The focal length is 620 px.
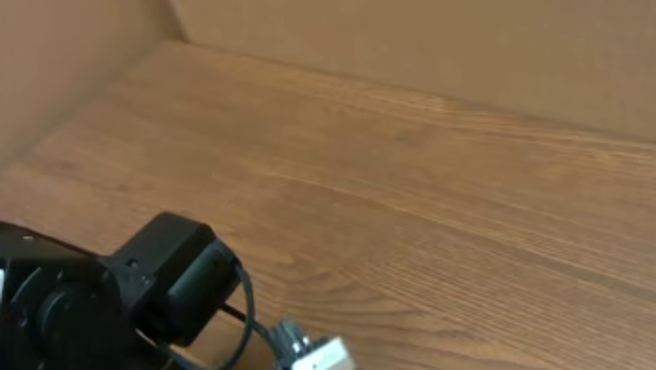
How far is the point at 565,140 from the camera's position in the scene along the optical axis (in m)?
0.595

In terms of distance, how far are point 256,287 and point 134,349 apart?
0.738 ft

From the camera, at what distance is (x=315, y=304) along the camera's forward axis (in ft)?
1.771

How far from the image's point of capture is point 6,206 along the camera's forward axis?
780 mm

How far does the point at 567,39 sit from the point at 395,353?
32.1 cm

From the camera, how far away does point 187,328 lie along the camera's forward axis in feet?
1.237

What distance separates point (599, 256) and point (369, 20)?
36.2 centimetres

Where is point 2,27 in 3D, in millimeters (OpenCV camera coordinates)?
(-399, -194, 815)

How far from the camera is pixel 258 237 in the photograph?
0.621 meters

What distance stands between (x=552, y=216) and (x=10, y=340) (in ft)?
1.373

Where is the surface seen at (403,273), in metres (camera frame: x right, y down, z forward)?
(0.067, 0.078, 0.536)

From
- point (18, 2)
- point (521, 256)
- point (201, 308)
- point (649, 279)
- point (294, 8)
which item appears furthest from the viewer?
point (18, 2)

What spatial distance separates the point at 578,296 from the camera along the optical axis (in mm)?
469

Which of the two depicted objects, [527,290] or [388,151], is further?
[388,151]

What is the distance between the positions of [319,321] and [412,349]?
88 millimetres

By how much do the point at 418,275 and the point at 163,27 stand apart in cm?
64.1

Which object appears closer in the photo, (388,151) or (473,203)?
(473,203)

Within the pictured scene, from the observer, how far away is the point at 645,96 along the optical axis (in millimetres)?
535

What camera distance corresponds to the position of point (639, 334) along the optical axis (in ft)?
1.415

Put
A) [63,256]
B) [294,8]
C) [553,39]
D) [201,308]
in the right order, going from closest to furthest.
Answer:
[63,256]
[201,308]
[553,39]
[294,8]

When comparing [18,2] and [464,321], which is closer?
[464,321]

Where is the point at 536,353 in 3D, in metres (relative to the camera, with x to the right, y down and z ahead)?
(0.157, 0.127, 0.446)

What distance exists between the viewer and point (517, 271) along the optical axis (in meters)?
0.503
